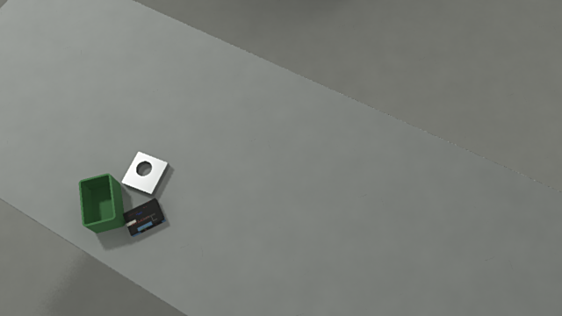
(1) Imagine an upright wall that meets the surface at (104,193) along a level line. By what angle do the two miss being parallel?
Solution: 90°
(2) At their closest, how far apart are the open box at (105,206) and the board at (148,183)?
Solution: 8 millimeters
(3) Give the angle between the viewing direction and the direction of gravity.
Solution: 23°
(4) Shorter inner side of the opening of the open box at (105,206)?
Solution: 56 millimeters
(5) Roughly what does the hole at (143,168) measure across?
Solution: 34 millimeters
